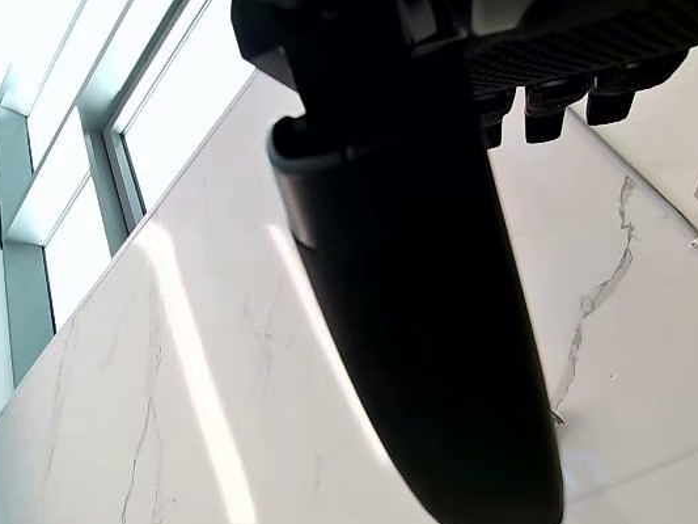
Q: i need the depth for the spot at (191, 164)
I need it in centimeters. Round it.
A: About 70 cm.
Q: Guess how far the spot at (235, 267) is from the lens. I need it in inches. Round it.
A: About 24 in.
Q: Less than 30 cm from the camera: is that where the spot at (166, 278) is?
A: No.
